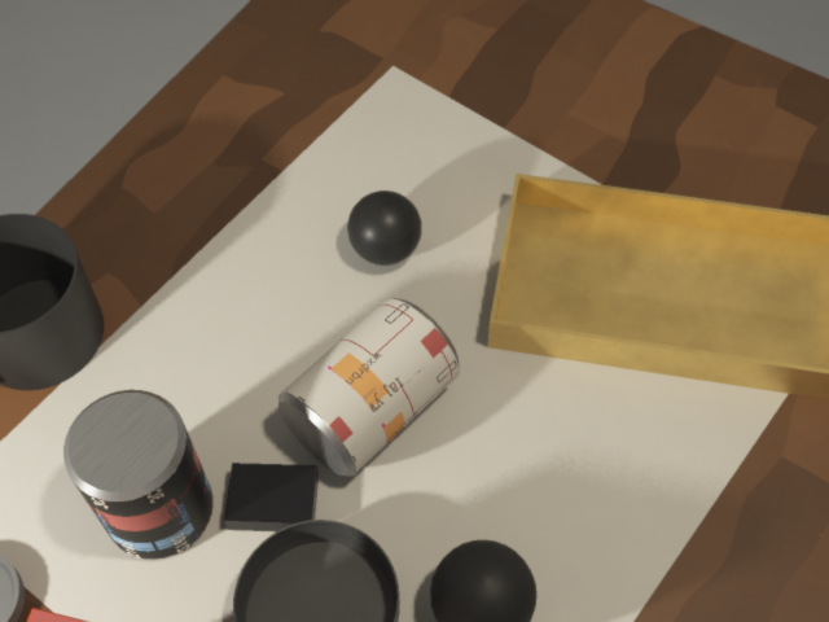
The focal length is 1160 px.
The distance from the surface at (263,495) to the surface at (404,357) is 13.3 centimeters.
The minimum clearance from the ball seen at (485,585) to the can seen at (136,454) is 15.8 centimeters.
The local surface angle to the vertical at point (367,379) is 75°.
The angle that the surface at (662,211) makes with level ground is 90°.
